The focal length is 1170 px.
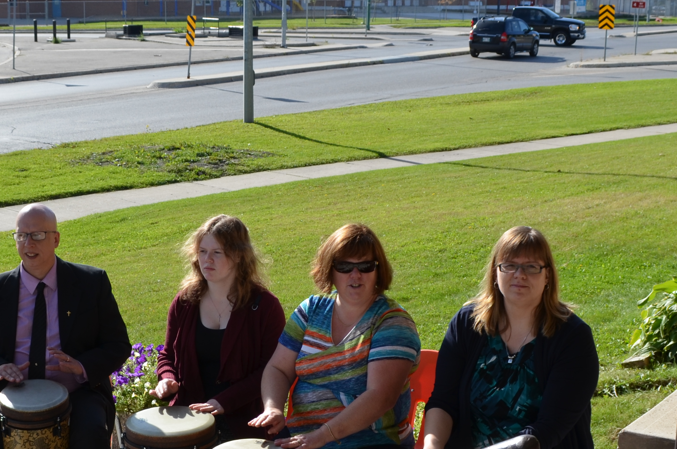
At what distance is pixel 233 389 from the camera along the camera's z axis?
201 inches

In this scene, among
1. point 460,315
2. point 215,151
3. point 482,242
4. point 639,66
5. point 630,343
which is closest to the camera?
point 460,315

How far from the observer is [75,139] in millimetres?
22200

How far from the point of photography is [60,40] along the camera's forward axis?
55.5 m

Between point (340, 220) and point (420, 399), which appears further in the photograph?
point (340, 220)

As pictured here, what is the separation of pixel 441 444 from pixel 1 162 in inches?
632

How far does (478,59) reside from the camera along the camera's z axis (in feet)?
144

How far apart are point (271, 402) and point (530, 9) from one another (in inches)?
2047

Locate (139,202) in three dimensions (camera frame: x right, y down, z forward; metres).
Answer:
(-2.69, -0.29, 15.75)

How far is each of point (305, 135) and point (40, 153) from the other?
5.17 metres

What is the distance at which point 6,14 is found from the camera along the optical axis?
77.4m

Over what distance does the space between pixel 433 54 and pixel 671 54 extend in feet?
31.4

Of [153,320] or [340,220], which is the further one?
[340,220]

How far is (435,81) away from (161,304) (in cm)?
2598

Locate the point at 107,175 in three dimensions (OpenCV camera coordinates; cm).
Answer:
(-356, -75, 1787)

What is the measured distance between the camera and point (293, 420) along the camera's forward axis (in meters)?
4.86

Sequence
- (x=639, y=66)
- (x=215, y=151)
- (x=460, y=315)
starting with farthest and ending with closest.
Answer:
(x=639, y=66), (x=215, y=151), (x=460, y=315)

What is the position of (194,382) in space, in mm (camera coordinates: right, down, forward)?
(-653, 713, 5249)

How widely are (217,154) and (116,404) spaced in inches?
542

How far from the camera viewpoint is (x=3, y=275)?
5396 mm

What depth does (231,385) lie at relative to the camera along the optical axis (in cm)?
516

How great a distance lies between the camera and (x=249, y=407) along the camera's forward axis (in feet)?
17.1

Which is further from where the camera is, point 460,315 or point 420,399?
point 420,399
